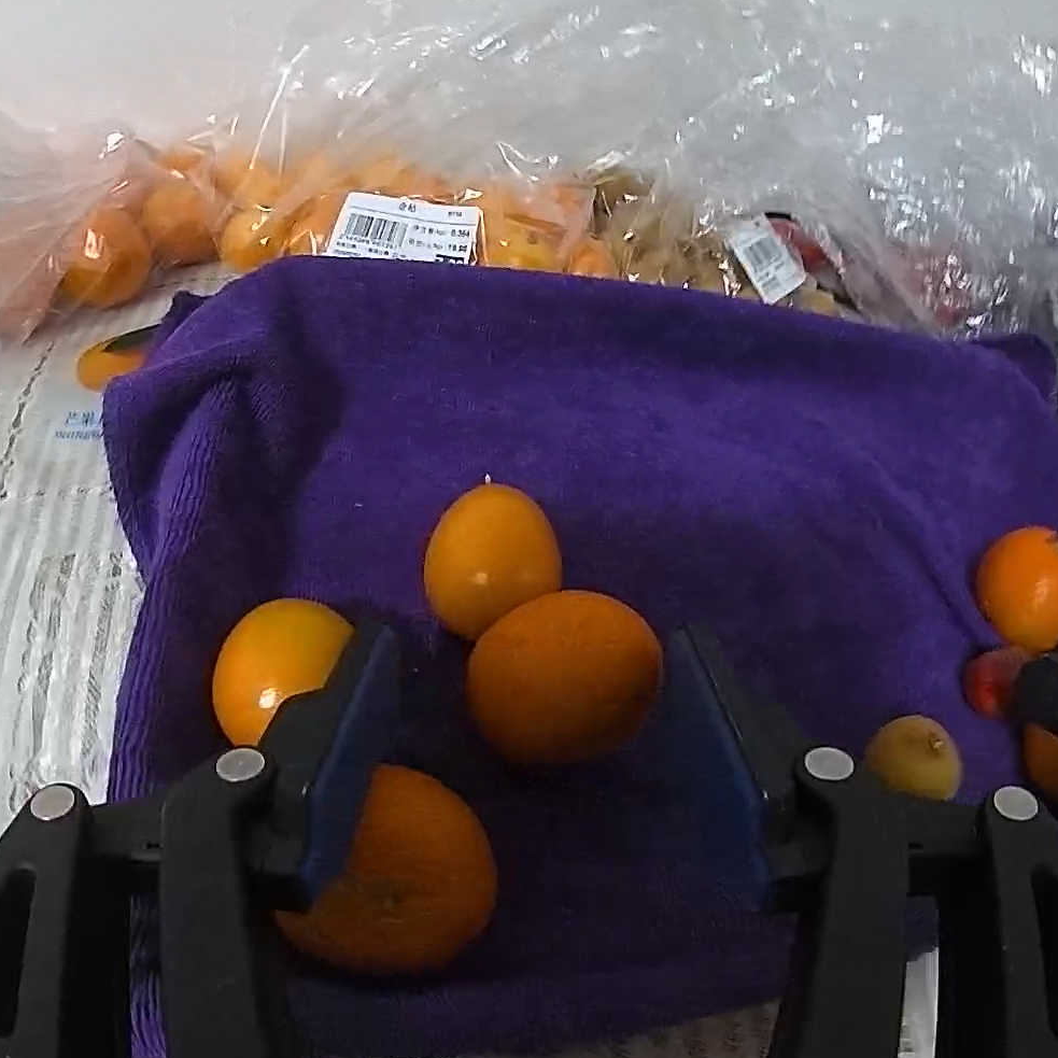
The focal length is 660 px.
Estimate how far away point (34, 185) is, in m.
0.173
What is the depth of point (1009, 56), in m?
0.184
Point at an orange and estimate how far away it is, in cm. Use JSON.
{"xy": [565, 676], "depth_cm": 11.5}
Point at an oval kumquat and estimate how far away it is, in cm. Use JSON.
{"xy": [489, 556], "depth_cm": 14.3}
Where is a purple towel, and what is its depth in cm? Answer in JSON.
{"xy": [650, 421], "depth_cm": 22.5}
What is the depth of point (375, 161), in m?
0.250
